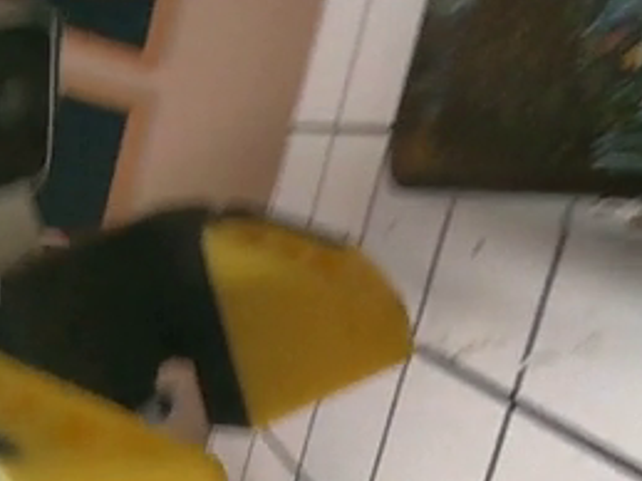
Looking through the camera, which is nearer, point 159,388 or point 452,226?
point 159,388

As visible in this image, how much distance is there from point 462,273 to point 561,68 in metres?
0.21

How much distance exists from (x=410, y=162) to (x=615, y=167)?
3.97 inches

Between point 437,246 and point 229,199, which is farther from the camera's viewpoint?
point 229,199

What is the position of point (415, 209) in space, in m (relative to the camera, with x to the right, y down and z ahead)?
(0.047, -0.014, 0.495)

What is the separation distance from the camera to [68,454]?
16.5 cm

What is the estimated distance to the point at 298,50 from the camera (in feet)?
2.54

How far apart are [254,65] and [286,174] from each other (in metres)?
0.12

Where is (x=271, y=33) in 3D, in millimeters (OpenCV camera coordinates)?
(-40, -161, 801)

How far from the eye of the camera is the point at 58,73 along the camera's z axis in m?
0.23

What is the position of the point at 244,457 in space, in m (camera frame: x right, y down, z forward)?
(-0.053, 0.149, 0.660)

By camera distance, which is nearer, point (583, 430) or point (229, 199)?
point (583, 430)

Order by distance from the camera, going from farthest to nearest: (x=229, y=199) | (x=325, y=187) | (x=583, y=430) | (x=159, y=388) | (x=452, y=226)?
(x=229, y=199)
(x=325, y=187)
(x=452, y=226)
(x=583, y=430)
(x=159, y=388)

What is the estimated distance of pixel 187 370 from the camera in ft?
0.94

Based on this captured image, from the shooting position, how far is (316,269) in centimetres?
24.3

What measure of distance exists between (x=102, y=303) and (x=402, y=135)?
0.10 meters

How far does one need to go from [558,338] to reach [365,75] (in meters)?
0.31

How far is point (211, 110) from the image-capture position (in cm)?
79.6

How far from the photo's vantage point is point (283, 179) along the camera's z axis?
0.73 metres

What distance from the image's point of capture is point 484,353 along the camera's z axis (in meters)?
0.39

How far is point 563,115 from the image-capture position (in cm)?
21.5

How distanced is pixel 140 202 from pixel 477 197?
570 mm

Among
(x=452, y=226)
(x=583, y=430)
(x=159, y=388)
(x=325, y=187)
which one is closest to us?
(x=159, y=388)
